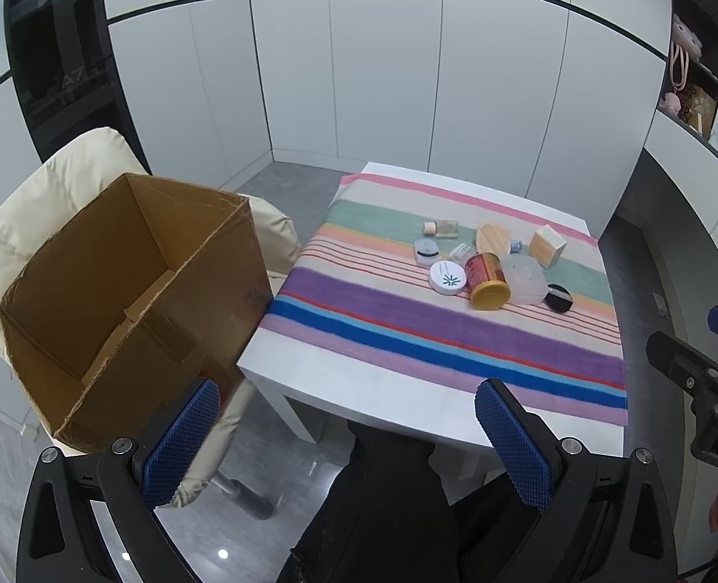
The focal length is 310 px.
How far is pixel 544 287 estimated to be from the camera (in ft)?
1.300

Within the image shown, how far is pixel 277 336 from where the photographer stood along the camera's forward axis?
1.240 ft

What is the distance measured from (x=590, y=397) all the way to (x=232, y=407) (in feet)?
1.638

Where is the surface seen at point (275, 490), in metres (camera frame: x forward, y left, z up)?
(0.614, 0.202, -0.492)

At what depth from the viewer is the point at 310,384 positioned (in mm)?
340

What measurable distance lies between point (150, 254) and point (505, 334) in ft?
1.928

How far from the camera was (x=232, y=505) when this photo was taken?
577 millimetres

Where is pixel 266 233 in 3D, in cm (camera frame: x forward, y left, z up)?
(46.0, 14.6, 9.2)

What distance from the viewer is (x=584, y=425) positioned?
288 mm

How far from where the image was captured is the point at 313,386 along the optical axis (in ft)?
1.111

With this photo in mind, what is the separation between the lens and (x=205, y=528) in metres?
0.525

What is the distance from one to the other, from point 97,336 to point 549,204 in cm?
157.9

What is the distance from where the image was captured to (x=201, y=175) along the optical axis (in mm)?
1181

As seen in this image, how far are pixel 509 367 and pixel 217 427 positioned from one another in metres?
0.393

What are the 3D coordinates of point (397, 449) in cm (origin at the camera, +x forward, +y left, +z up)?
(30.7, -4.5, -17.6)

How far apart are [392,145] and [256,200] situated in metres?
1.035

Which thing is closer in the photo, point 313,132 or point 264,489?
point 264,489

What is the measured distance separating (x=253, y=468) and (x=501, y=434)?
75.7cm

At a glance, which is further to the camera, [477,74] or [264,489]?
[477,74]

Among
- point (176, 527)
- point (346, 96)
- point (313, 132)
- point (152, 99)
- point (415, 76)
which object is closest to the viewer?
point (176, 527)

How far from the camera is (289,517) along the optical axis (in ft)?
1.878

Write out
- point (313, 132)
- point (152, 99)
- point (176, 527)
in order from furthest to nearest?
point (313, 132) → point (152, 99) → point (176, 527)

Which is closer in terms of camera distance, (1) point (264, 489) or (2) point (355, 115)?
(1) point (264, 489)
